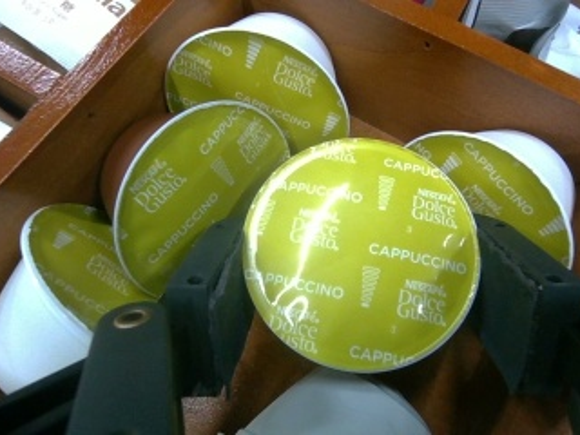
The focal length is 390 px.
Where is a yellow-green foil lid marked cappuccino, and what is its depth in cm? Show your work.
Position in the image: (363, 249)
Opposite edges: (246, 268), (475, 243)
Apparent span = sqrt((475 - 246)**2 + (268 - 243)**2) = 230 px
True span ~ 4.7 cm
Distance = focal length * true span / apparent span = 390 * 4.7 / 230 = 8.0 cm
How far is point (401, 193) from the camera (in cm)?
8.1
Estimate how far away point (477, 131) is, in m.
0.12
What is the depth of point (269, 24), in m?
0.11
